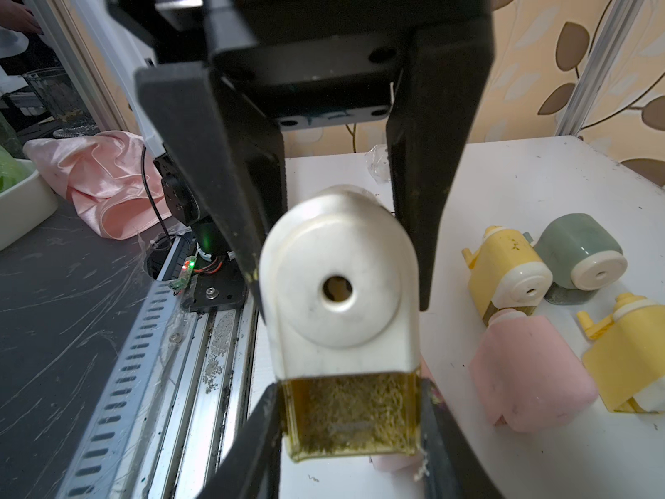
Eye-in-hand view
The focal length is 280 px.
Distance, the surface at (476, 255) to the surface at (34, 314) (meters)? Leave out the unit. 0.520
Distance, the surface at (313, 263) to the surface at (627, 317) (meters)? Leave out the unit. 0.297
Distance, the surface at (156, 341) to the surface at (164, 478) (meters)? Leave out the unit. 0.124
